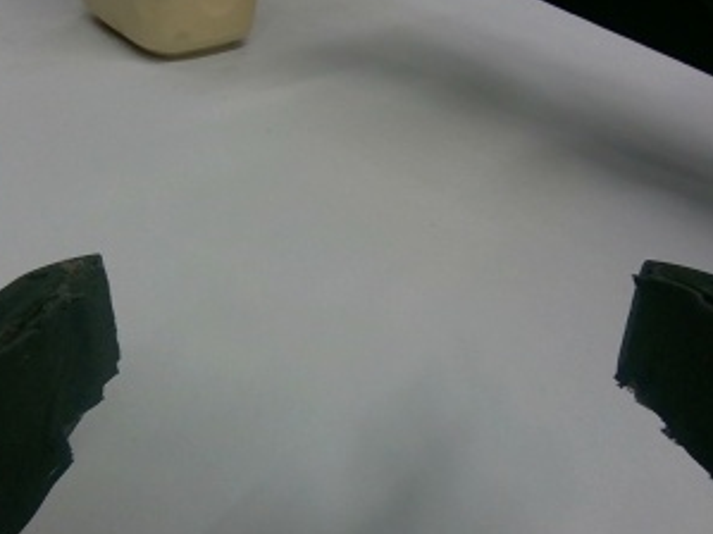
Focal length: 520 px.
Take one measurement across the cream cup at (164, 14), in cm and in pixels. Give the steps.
Real span ≈ 9.1 cm
Edges: (91, 14), (253, 14)
Span in pixels = 253 - 91 = 162 px
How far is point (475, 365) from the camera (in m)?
0.180
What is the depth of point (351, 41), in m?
0.366
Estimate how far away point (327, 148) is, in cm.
25.9
